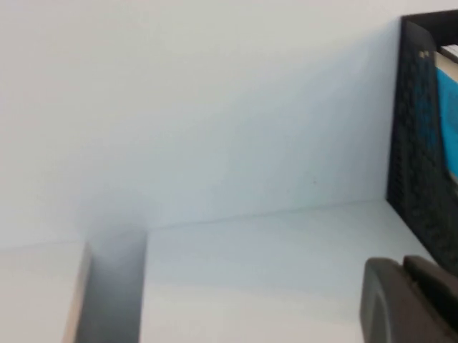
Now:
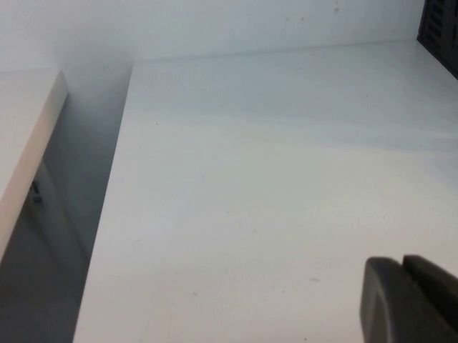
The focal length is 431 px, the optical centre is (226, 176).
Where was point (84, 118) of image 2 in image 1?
[106, 276]
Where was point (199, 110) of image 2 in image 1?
[207, 281]
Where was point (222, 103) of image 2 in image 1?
[227, 273]
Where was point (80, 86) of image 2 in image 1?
[103, 251]
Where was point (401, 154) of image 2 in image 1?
hidden
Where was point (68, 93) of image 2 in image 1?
[92, 257]
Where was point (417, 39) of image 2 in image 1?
[386, 198]
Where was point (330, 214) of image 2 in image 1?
out of view
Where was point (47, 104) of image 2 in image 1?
[78, 278]
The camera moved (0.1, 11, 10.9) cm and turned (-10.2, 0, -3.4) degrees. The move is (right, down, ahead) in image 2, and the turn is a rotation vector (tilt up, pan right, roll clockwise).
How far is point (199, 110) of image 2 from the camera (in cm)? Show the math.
Same point in image 1: (207, 281)
Lens distortion: small
Corrected for the turn = (207, 281) rotated by (10.2, 0, 3.4) degrees = (204, 201)
Disparity in y = 201 - 110 = 91 px
Pixels from centre = 201 - 176 = 25 px
Depth = (focal length * move down - pixels from centre * move ahead) / disparity = (431 * 11 - 25 * 10.9) / 91 = (4741 - 272.5) / 91 = 4468.5 / 91 = 49.1 cm
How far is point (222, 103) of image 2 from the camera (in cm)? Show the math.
Same point in image 1: (227, 273)
Lens distortion: small
Corrected for the turn = (227, 273) rotated by (10.2, 0, 3.4) degrees = (224, 195)
Disparity in y = 195 - 103 = 92 px
Pixels from centre = 195 - 176 = 19 px
Depth = (focal length * move down - pixels from centre * move ahead) / disparity = (431 * 11 - 19 * 10.9) / 92 = (4741 - 207.1) / 92 = 4533.9 / 92 = 49.3 cm
